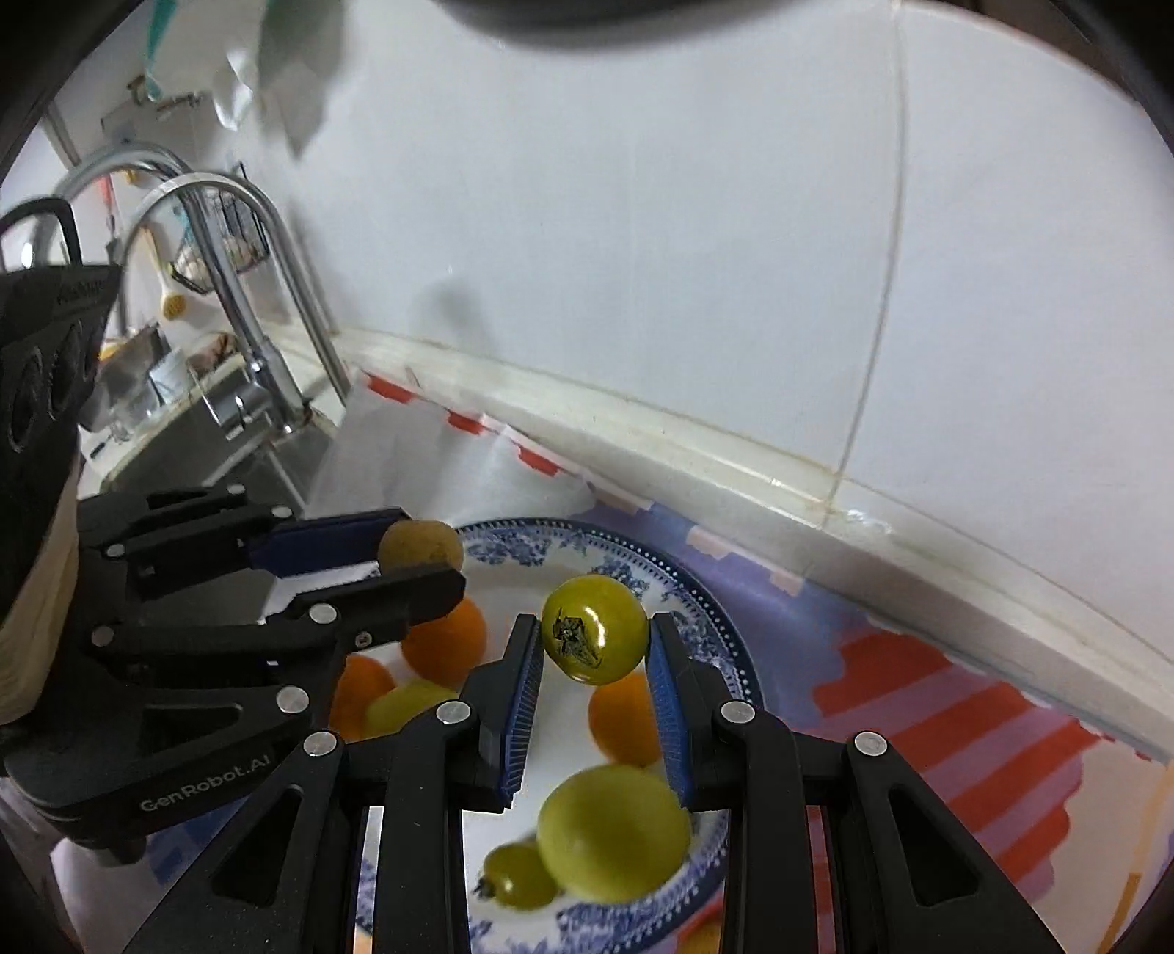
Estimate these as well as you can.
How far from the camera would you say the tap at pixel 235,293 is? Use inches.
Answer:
~11.5 in
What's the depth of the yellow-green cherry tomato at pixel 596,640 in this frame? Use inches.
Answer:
~4.2 in
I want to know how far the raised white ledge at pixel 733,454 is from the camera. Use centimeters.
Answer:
~19.7 cm
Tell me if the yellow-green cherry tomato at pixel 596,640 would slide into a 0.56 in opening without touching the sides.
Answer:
Nope
